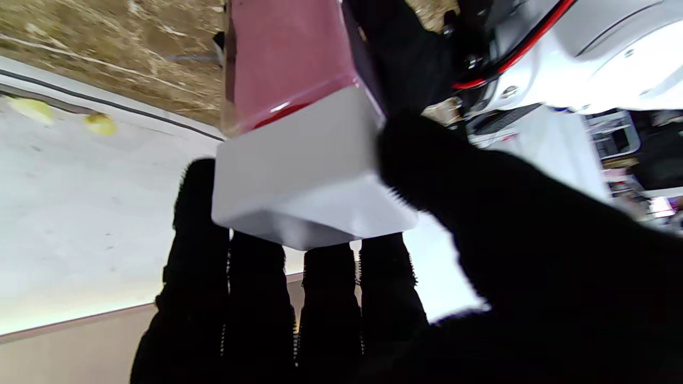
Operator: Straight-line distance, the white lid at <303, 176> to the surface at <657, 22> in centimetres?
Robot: ~23.6 centimetres
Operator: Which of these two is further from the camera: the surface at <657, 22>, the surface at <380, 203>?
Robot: the surface at <657, 22>
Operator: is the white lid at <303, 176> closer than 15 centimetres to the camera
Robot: yes
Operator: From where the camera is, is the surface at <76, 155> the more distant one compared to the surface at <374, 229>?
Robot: yes
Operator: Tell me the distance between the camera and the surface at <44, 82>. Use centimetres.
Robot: 41.0 centimetres.
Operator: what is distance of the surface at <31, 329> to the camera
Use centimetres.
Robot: Somewhere near 29.8 centimetres.
